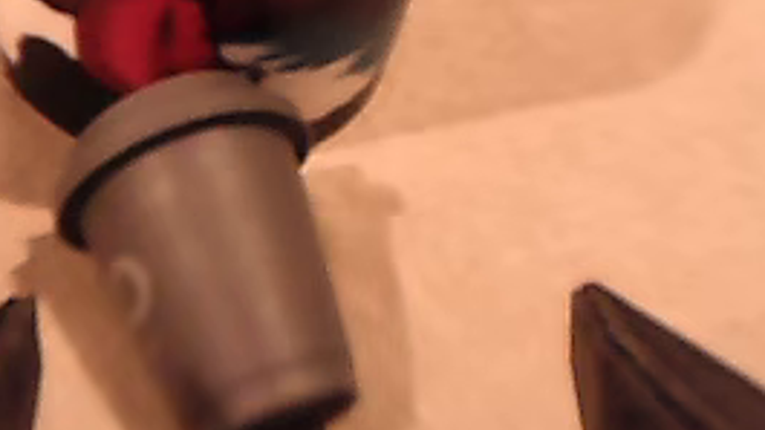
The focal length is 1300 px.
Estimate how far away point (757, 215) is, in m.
0.203
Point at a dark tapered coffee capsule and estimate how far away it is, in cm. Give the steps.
Position in the image: (186, 197)
Edges: (117, 288), (321, 249)
Span in the image = sqrt((321 - 117)**2 + (288 - 249)**2) = 208 px
Real span ~ 2.6 cm
Distance from the camera = focal length * real span / span in the image = 1300 * 2.6 / 208 = 16.2 cm
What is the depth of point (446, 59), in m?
0.222
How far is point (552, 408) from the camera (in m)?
0.174
